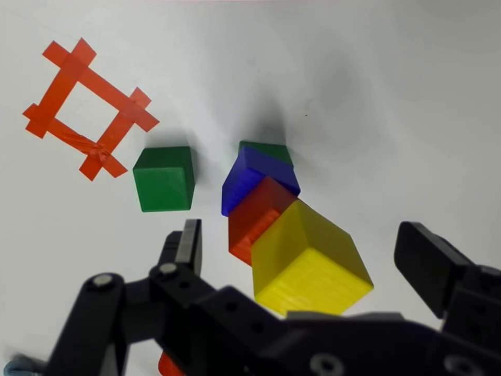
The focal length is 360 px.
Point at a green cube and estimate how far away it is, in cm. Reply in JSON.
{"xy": [163, 171], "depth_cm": 33.3}
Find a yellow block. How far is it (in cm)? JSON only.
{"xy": [311, 277], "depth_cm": 19.5}
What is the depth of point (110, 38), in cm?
32.4
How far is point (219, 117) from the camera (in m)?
0.359
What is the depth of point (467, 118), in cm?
35.6
